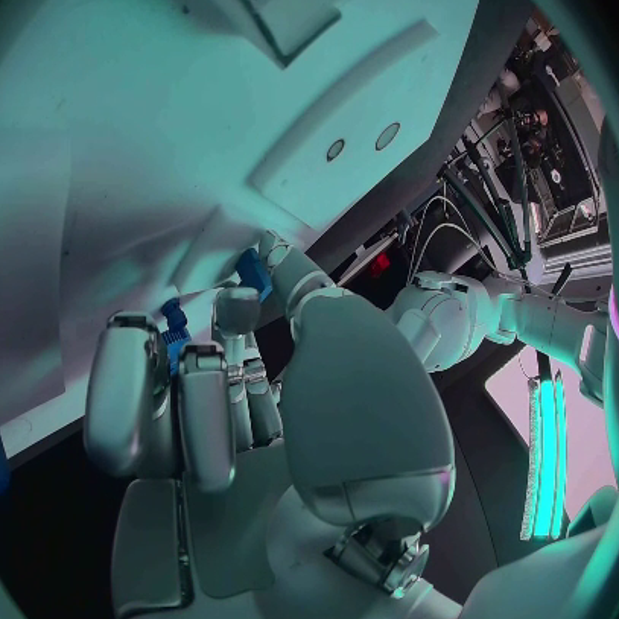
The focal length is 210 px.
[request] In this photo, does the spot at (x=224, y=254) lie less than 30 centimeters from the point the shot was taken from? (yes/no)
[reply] Yes.
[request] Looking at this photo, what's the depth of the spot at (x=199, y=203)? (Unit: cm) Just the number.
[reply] 7.6
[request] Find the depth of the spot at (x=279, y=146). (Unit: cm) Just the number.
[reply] 8.2
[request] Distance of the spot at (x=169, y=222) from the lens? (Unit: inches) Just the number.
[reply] 2.7
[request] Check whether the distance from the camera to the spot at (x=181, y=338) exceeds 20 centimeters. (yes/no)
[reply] No.
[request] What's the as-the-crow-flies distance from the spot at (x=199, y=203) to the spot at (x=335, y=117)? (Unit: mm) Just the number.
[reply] 67
